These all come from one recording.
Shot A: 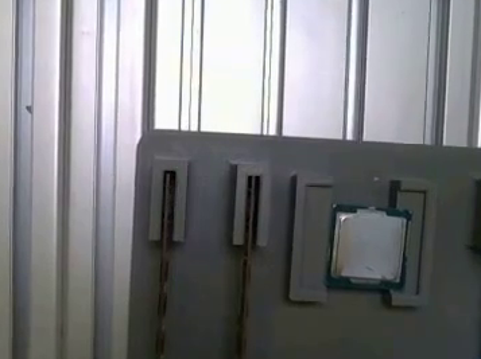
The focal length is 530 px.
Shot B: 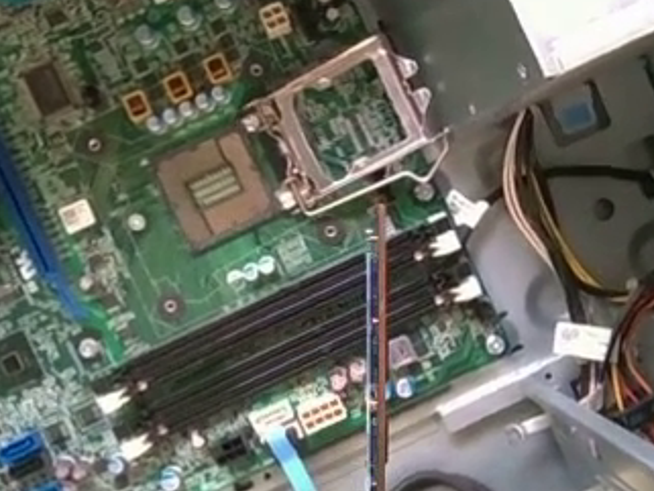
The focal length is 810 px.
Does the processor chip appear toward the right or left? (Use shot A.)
right
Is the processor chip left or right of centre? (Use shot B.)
left
